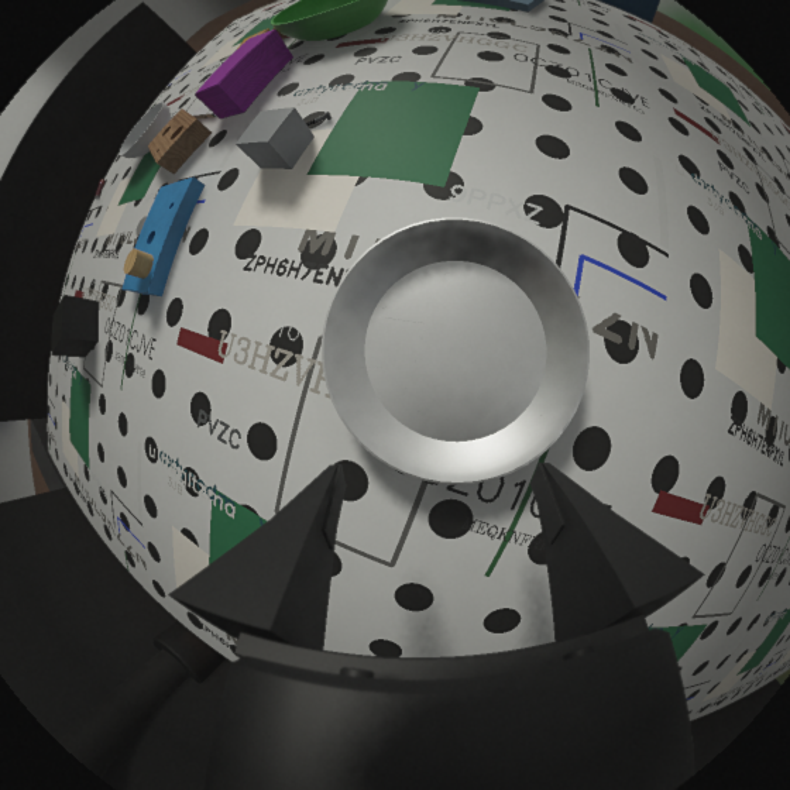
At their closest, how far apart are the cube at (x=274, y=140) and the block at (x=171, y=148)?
12 cm.
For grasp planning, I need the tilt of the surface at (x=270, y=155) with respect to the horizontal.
90°.
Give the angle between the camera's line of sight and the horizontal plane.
78°.
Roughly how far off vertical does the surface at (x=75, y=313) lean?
0°.
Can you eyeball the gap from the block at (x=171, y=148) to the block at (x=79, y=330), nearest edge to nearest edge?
17 cm.
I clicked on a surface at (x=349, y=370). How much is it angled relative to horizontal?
45°.
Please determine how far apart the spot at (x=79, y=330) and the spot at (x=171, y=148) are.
22 cm.
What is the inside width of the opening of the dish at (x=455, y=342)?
12 cm.
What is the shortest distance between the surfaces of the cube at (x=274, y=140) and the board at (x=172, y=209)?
7 cm.
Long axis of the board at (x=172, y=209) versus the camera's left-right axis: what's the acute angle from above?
74°.
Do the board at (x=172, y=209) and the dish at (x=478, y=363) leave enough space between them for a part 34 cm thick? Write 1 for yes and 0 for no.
0
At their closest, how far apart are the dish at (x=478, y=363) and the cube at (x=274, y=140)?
11 cm.
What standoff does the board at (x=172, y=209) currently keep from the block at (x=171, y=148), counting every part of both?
3 cm.
